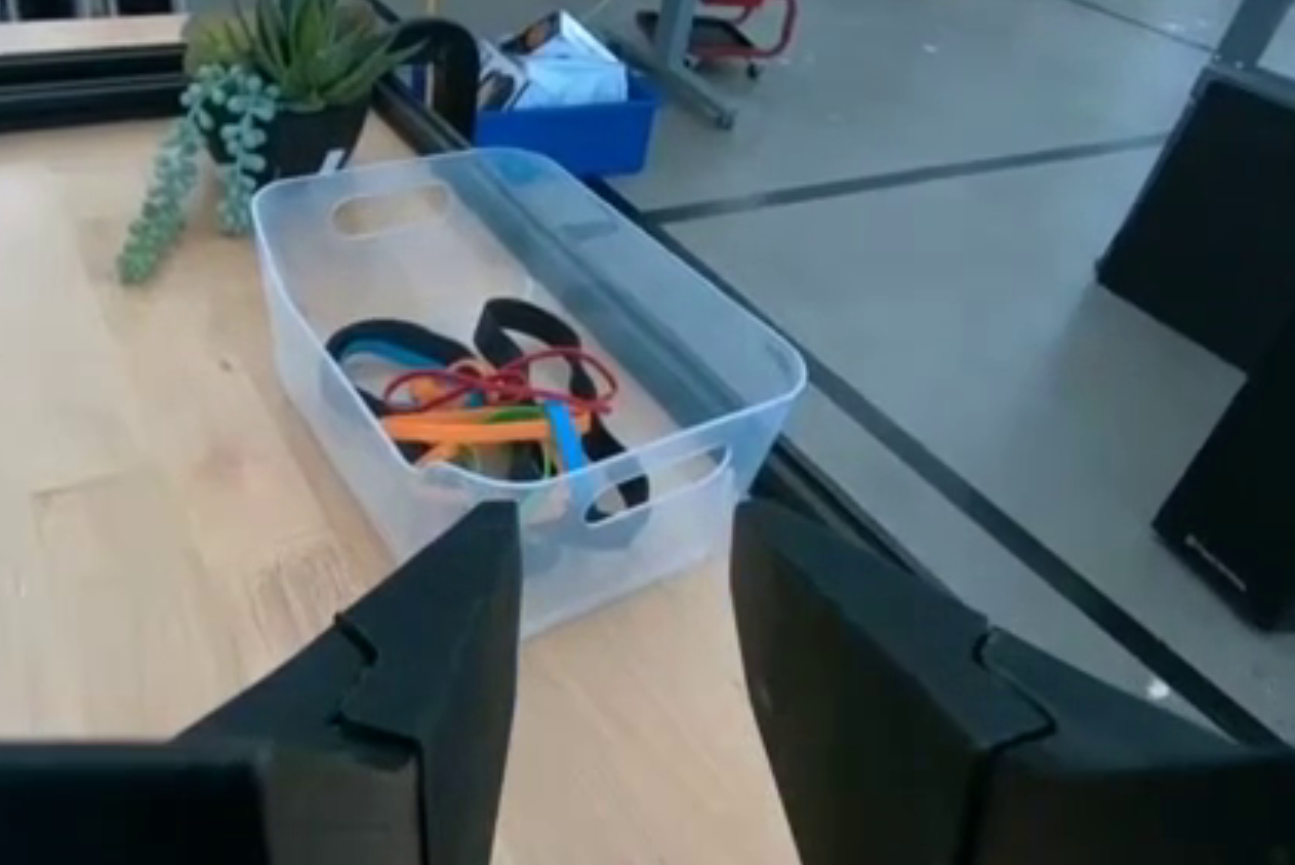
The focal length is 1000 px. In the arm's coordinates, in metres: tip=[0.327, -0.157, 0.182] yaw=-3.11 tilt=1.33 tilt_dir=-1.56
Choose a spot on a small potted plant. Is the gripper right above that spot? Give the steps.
Small potted plant: at (290, 60)
Where the gripper would land: below the image
Offset right in the image: about -0.122 m
Offset up in the image: about 0.423 m
Image right, in the arm's axes = (cos(yaw), sin(yaw)) = (cos(-3.11), sin(-3.11)) = (-1.000, -0.032)
Image up, in the arm's axes = (-sin(yaw), cos(yaw)) = (0.032, -1.000)
Move = offset right * image right + offset up * image up = -0.122 * (-1.000, -0.032) + 0.423 * (0.032, -1.000) = (0.136, -0.419) m
Target = tip + move = (0.327, -0.157) + (0.136, -0.419) = (0.463, -0.576) m
Distance to move = sqrt(0.136^2 + (-0.419)^2) = 0.441 m
Lined up (within 0.02 m)? 0.441 >= 0.02, so no
